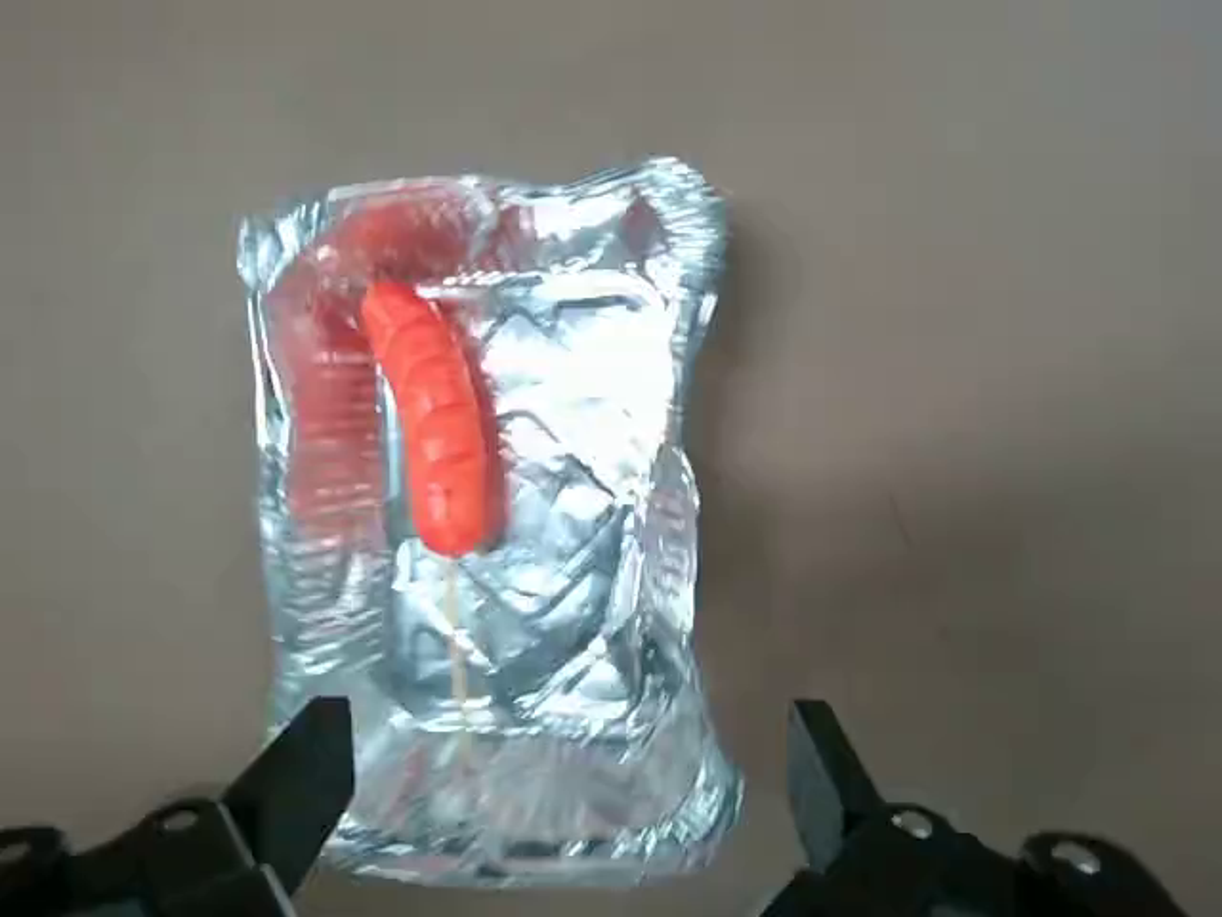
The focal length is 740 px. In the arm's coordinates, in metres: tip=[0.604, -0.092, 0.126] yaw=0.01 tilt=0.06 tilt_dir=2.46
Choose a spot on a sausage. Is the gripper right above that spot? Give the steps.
Sausage: pixel (442, 423)
Where the gripper would land: (609, 586)
Gap right in the image ≈ -0.059 m
Gap up in the image ≈ 0.058 m
Image right, in the arm's axes = (cos(yaw), sin(yaw)) = (cos(0.01), sin(0.01)) = (1.000, 0.010)
Image up, in the arm's axes = (-sin(yaw), cos(yaw)) = (-0.010, 1.000)
Move = gap right × image right + gap up × image up = -0.059 × (1.000, 0.010) + 0.058 × (-0.010, 1.000) = (-0.060, 0.057) m
Goal = tip + move = (0.604, -0.092) + (-0.060, 0.057) = (0.544, -0.035) m
Distance to move = √((-0.060)² + 0.057²) = 0.083 m
Lined up (within 0.02 m)? 0.083 ≥ 0.02, so no
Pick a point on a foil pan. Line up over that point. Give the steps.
Foil pan: pixel (575, 572)
Where the gripper would land: (609, 586)
Gap right in the image ≈ -0.013 m
Gap up in the image ≈ 0.004 m
Image right, in the arm's axes = (cos(yaw), sin(yaw)) = (cos(0.01), sin(0.01)) = (1.000, 0.010)
Image up, in the arm's axes = (-sin(yaw), cos(yaw)) = (-0.010, 1.000)
Move = gap right × image right + gap up × image up = -0.013 × (1.000, 0.010) + 0.004 × (-0.010, 1.000) = (-0.013, 0.004) m
Goal = tip + move = (0.604, -0.092) + (-0.013, 0.004) = (0.591, -0.088) m
Distance to move = √((-0.013)² + 0.004²) = 0.014 m
Already lined up (within 0.02 m)? 0.014 < 0.02, so yes
